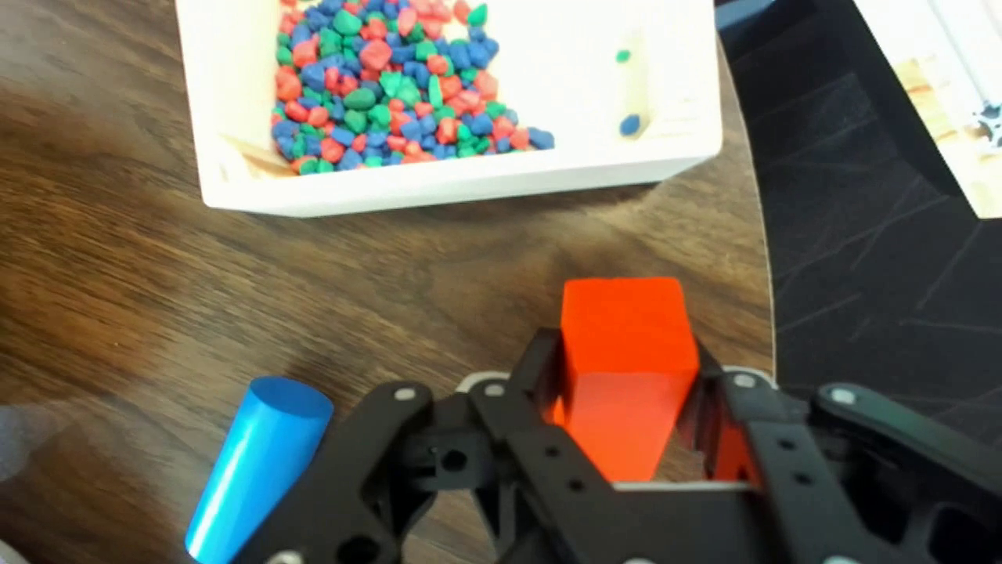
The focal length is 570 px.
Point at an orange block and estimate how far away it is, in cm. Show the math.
Position in the image: (628, 329)
Endpoints: (563, 369), (692, 385)
Span in the image = √((692 − 563)² + (385 − 369)²) = 130 px
Physical span ≈ 3.1 cm
Depth = focal length × physical span / span in the image = 570 × 3.1 / 130 = 13.6 cm
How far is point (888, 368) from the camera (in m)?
1.24
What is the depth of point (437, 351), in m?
0.21
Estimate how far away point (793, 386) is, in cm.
125.7
